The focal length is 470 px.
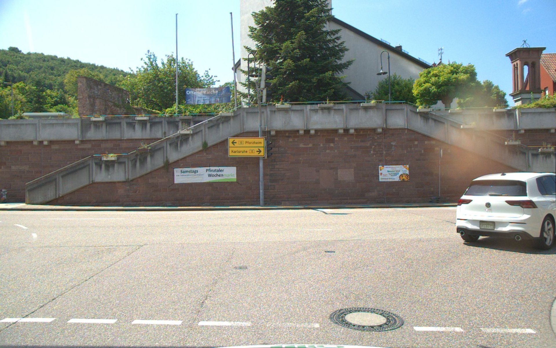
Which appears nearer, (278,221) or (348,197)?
(278,221)

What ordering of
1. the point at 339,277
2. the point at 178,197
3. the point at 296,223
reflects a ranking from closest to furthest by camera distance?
the point at 339,277 → the point at 296,223 → the point at 178,197

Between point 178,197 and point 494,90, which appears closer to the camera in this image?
point 178,197

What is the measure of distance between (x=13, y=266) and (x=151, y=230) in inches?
199

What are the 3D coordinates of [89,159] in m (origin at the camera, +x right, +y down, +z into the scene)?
(-12.02, -0.71, 29.02)

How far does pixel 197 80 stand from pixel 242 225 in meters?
35.3

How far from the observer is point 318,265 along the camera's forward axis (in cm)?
763

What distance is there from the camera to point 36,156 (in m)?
28.9

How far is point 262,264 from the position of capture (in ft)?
25.5

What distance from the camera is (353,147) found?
2657 centimetres

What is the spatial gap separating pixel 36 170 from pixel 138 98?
1949cm

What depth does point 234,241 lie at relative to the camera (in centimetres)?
1063

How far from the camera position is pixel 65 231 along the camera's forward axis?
12872 mm

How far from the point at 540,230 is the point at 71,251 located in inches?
360

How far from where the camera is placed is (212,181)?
86.6ft

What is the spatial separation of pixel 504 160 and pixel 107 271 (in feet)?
80.8

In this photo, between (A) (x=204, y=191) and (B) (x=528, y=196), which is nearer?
(B) (x=528, y=196)

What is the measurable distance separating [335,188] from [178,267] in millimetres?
19530

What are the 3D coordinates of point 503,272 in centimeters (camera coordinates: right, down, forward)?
(343, 149, 724)

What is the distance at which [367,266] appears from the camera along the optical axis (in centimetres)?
775

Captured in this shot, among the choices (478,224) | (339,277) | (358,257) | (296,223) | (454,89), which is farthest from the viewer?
(454,89)

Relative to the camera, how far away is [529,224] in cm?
877

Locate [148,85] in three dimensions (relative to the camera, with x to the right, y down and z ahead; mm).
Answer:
(-12982, -7828, 45200)
